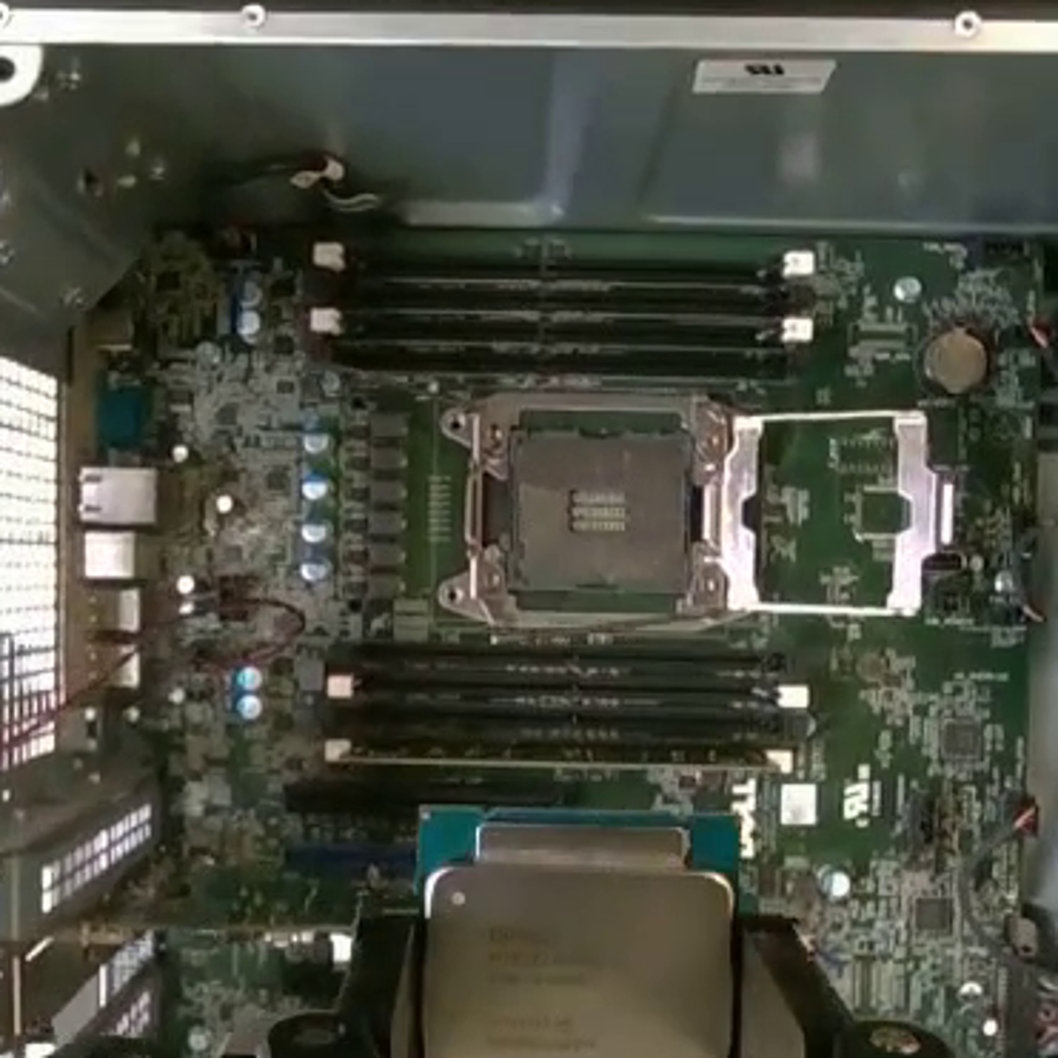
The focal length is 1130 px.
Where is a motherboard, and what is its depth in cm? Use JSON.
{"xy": [560, 520], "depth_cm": 36.8}
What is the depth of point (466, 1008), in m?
0.16
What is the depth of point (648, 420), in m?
0.37
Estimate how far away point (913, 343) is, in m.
0.37
